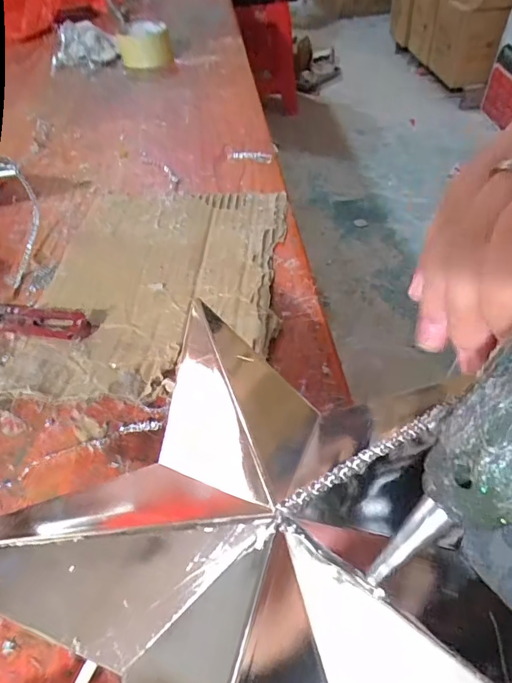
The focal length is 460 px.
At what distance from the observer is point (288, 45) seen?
1.88 meters

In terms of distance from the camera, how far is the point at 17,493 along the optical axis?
10.11 inches

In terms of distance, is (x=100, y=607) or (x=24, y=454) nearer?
(x=100, y=607)

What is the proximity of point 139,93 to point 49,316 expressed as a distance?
0.46m

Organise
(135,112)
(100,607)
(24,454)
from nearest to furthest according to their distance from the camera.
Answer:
(100,607) → (24,454) → (135,112)

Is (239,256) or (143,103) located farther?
(143,103)

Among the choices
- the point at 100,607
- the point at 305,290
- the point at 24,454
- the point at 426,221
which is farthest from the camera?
the point at 426,221

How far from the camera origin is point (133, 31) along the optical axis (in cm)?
72.8

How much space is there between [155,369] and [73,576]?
0.16 metres

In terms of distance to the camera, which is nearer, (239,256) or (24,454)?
(24,454)

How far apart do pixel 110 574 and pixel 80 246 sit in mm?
311

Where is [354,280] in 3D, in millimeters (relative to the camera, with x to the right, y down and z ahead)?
(295, -183, 1390)

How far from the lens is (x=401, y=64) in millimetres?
2016

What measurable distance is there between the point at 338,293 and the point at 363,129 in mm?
1006

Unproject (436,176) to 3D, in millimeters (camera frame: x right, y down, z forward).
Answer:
(667, -607, 1711)

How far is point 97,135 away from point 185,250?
27.4 cm

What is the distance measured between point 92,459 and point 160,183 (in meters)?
0.30

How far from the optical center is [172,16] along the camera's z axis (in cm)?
88.1

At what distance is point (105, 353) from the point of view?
1.032ft

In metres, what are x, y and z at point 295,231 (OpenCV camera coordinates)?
(0.034, -0.096, 0.405)

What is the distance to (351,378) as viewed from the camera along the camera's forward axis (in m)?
0.83

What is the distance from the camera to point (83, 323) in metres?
0.32

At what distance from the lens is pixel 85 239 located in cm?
40.3
